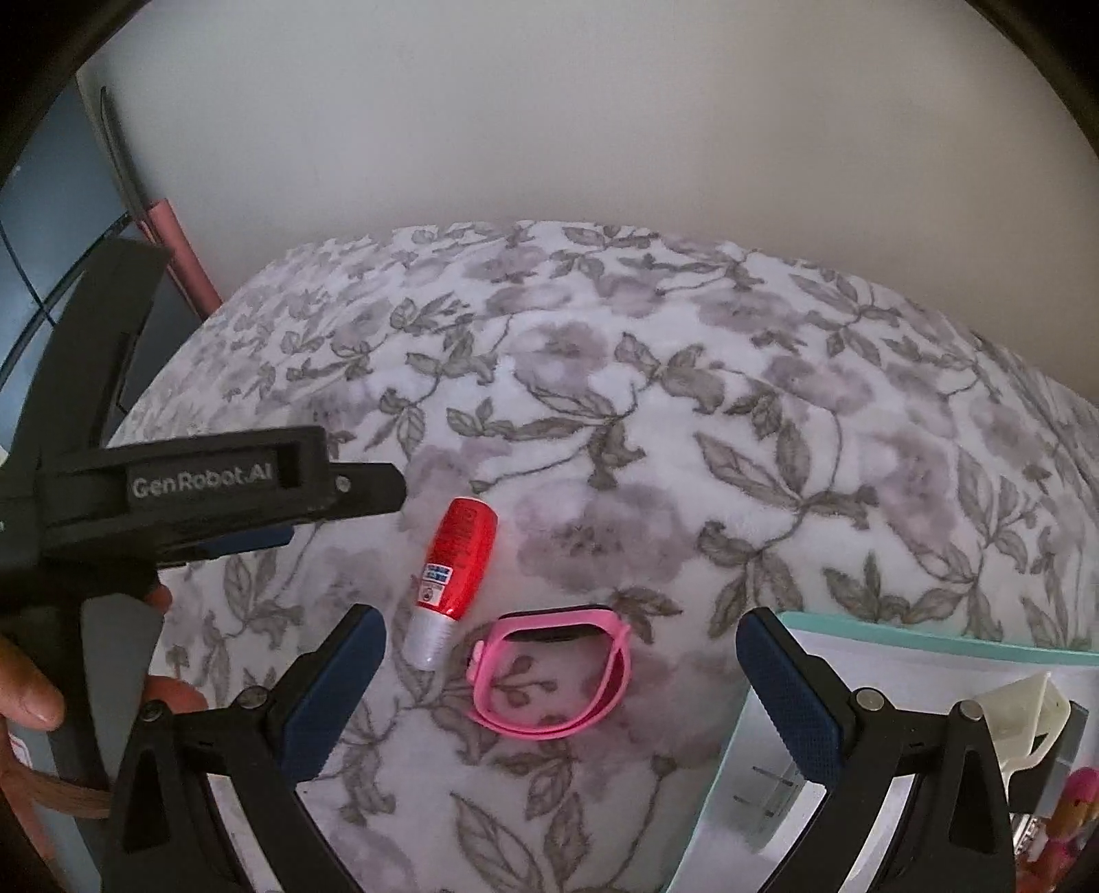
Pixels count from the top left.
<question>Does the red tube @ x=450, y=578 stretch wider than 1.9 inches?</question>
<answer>No.</answer>
